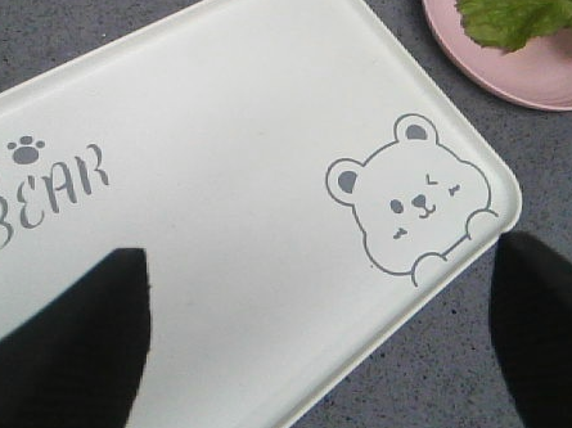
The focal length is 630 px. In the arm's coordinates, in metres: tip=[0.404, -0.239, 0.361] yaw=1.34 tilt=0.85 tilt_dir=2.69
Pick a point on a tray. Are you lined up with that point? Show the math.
Tray: pixel (259, 139)
Spot straight below the gripper: (186, 377)
Gap right in the image ~ 0.037 m
Gap up in the image ~ 0.154 m
Image right, in the arm's axes = (cos(yaw), sin(yaw)) = (cos(1.34), sin(1.34)) = (0.229, 0.973)
Image up, in the arm's axes = (-sin(yaw), cos(yaw)) = (-0.973, 0.229)
Move = gap right * image right + gap up * image up = 0.037 * (0.229, 0.973) + 0.154 * (-0.973, 0.229) = (-0.141, 0.071) m
Goal = tip + move = (0.404, -0.239) + (-0.141, 0.071) = (0.263, -0.168) m
Length of the move = sqrt((-0.141)**2 + 0.071**2) = 0.158 m
Lined up (within 0.02 m)? 0.158 >= 0.02, so no
